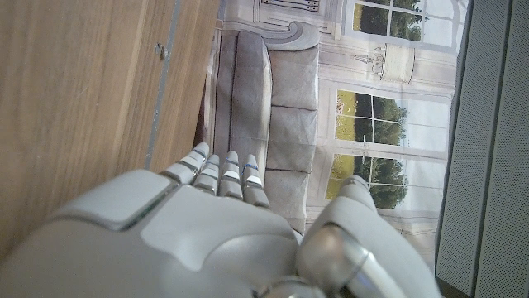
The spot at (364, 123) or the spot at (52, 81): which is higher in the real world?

Of the spot at (364, 123) and the spot at (52, 81), the spot at (364, 123) is higher.

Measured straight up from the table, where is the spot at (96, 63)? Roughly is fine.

The spot at (96, 63) is 0 mm above the table.

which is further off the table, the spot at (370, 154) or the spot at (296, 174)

The one that's higher is the spot at (370, 154).

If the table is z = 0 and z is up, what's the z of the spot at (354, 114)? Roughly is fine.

Measured up from the table, the spot at (354, 114) is at 484 mm.

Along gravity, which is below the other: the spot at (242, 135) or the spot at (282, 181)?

The one that's lower is the spot at (242, 135).

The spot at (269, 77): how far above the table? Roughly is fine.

Relative to the table, the height of the spot at (269, 77) is 192 mm.

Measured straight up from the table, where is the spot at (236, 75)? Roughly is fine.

The spot at (236, 75) is 92 mm above the table.

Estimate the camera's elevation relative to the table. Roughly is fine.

The camera is 138 mm above the table.

